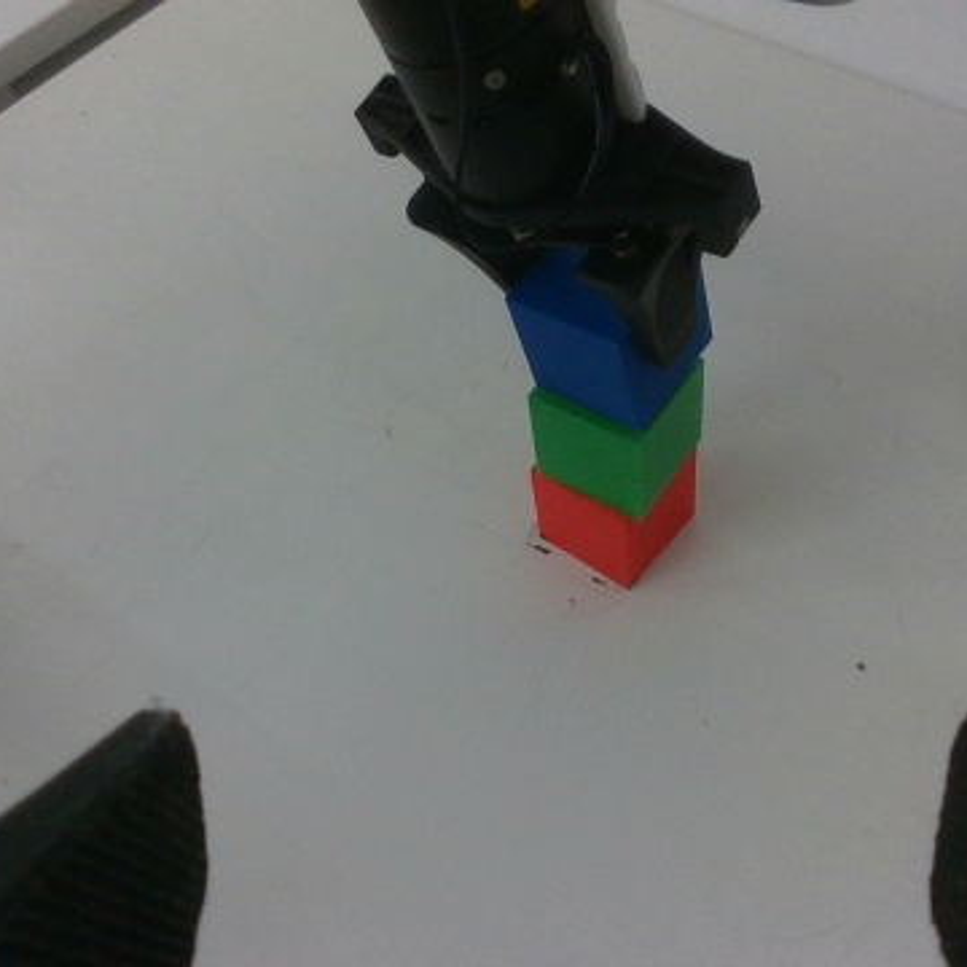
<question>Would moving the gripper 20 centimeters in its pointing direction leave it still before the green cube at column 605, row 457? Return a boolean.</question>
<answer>true</answer>
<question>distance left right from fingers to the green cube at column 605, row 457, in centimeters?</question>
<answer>right by 3.1 centimeters</answer>
